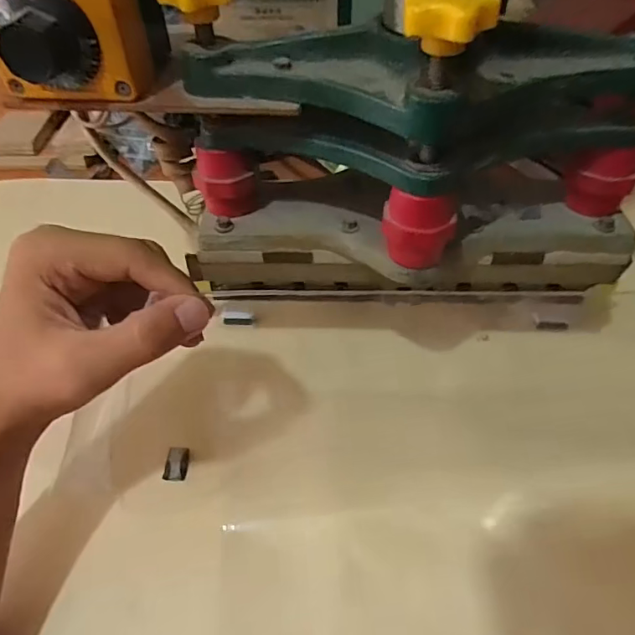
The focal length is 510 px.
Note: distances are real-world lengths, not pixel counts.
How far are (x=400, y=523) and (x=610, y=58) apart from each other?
0.889 ft

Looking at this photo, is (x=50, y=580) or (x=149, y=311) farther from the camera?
(x=50, y=580)

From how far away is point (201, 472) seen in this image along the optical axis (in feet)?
1.08

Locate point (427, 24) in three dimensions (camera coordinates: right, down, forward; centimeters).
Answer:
(4.2, -11.0, 19.4)

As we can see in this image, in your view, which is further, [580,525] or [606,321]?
[606,321]

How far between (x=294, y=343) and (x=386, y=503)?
13.5 centimetres

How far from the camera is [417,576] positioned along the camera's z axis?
0.29 metres

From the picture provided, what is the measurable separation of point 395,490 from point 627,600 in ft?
0.43

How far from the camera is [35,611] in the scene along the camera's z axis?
0.28m

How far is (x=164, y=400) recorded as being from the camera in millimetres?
358

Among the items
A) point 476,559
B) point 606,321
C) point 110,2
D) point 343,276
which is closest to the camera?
point 110,2

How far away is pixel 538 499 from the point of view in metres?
0.31

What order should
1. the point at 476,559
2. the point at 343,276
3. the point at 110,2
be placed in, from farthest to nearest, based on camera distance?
the point at 343,276
the point at 476,559
the point at 110,2

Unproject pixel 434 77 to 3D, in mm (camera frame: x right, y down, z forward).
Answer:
(49, -102, 217)

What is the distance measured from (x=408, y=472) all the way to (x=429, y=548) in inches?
1.79

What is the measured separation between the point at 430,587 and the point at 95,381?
211mm

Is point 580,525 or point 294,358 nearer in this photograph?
point 580,525

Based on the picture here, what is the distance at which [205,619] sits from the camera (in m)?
0.28

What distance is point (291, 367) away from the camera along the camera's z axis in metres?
0.38

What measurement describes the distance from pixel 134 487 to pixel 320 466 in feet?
0.38

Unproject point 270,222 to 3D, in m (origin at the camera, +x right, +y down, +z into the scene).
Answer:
(-0.029, -0.059, 0.317)

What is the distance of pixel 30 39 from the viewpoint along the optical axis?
223mm

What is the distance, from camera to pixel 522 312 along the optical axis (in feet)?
1.35
